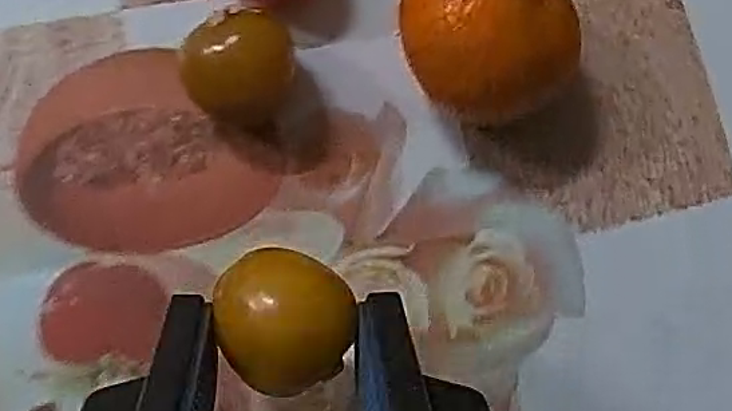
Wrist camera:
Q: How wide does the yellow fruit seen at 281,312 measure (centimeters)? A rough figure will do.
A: 2 centimeters
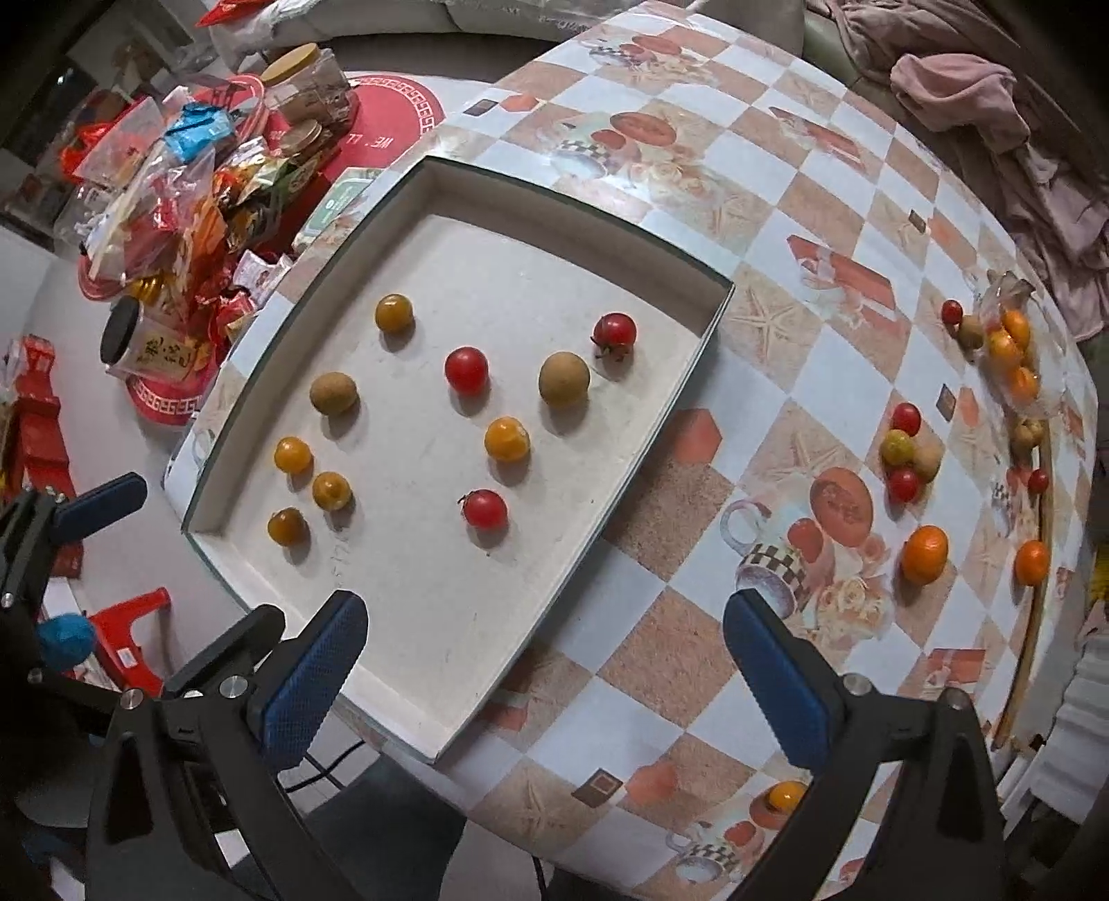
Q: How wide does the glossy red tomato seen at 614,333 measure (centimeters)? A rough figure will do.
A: 2 centimeters
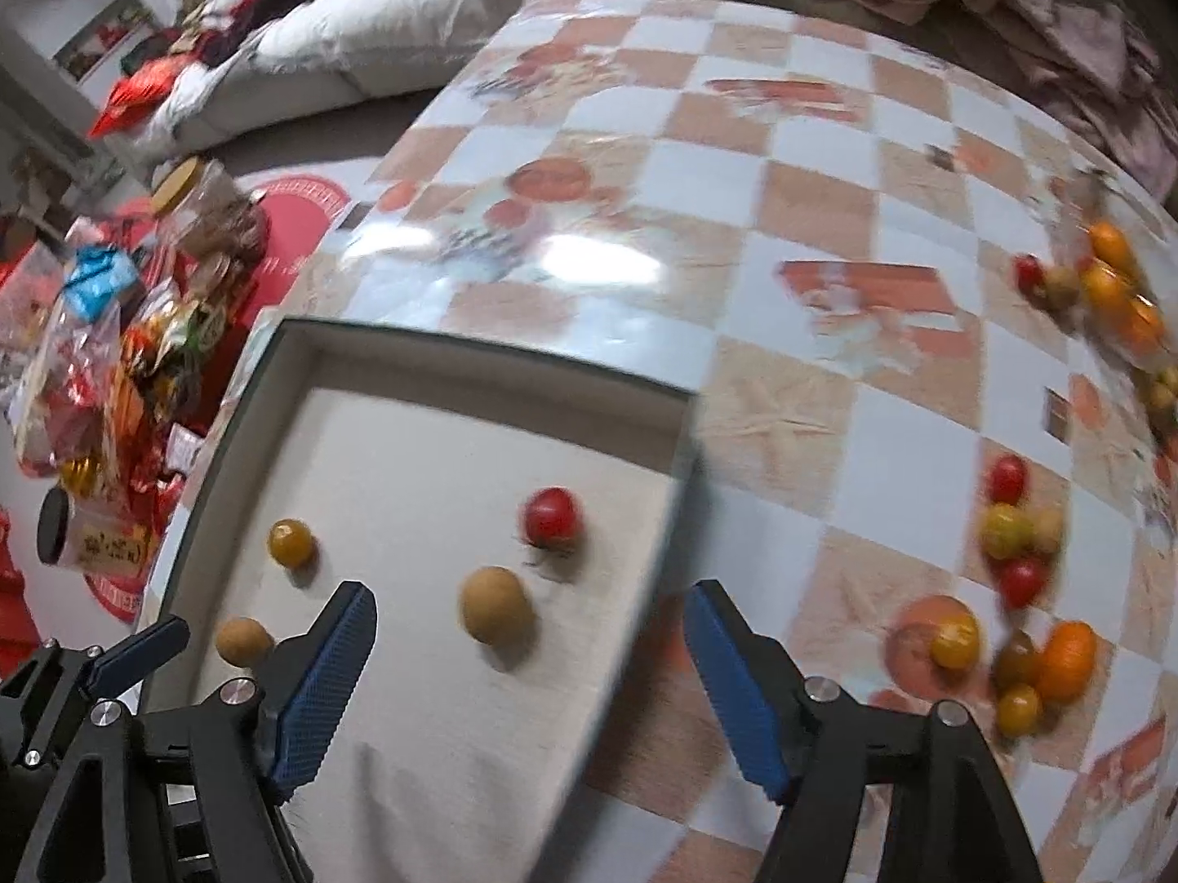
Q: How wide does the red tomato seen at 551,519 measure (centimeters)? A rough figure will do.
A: 2 centimeters
